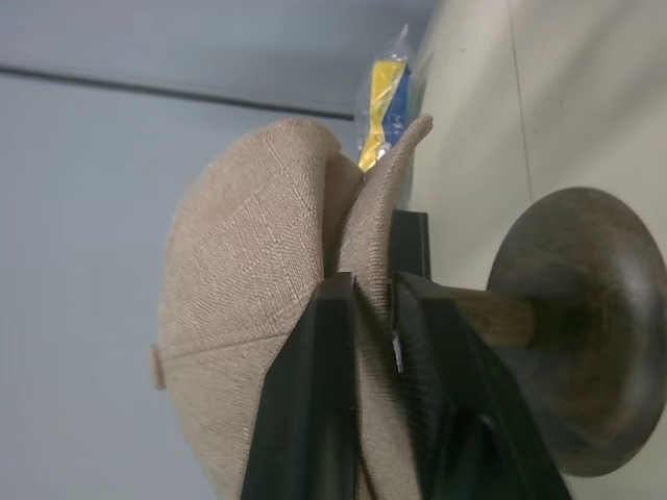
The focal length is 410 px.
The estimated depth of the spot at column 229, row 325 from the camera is twelve centimetres.
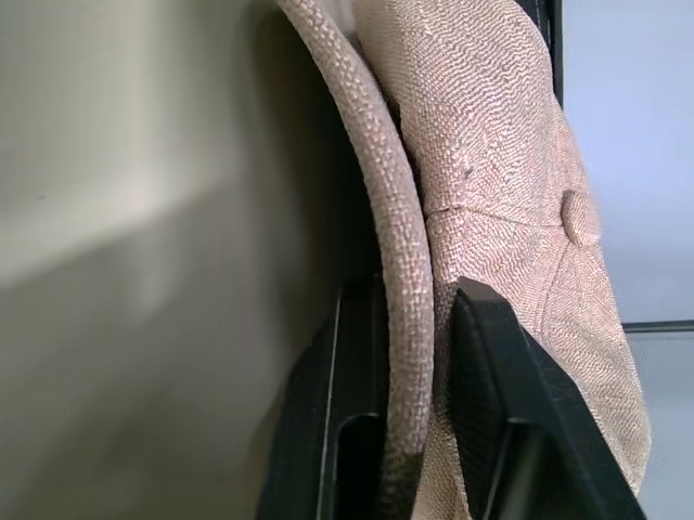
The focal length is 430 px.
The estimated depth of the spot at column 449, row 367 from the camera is eight centimetres.
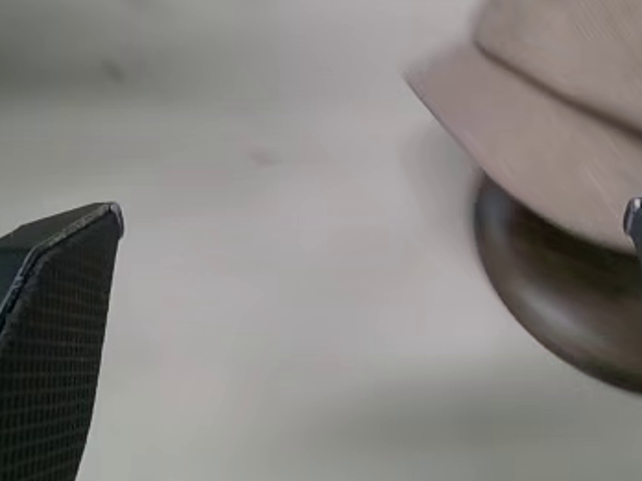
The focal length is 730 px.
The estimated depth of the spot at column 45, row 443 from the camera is seven centimetres.
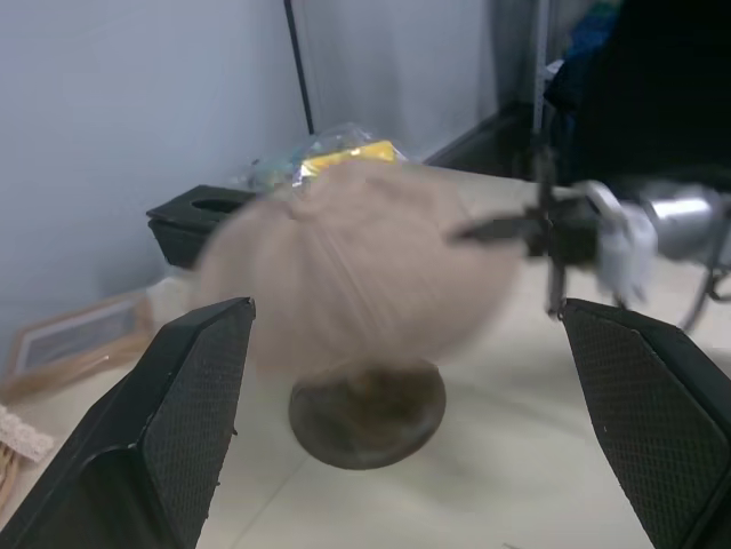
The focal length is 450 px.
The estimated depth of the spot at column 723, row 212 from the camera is twenty-eight centimetres.
